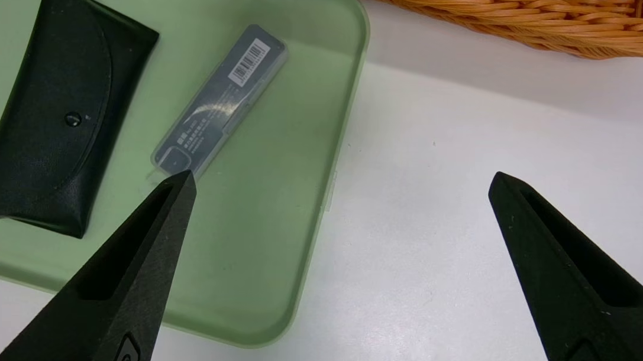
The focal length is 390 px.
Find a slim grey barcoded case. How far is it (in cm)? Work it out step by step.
Pixel: (222, 98)
Edges: (200, 90), (241, 121)
Span in the image = √((241 − 200)² + (121 − 90)²) = 51 px
Real span ≈ 3.6 cm
Distance from the camera = focal length × real span / span in the image = 390 × 3.6 / 51 = 27.5 cm
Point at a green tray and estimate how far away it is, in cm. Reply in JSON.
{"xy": [257, 223], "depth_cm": 28.8}
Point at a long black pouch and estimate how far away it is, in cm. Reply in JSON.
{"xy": [56, 111], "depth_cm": 25.7}
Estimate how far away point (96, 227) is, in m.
0.291
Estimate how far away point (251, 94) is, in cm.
27.3
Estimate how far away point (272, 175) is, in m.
0.287
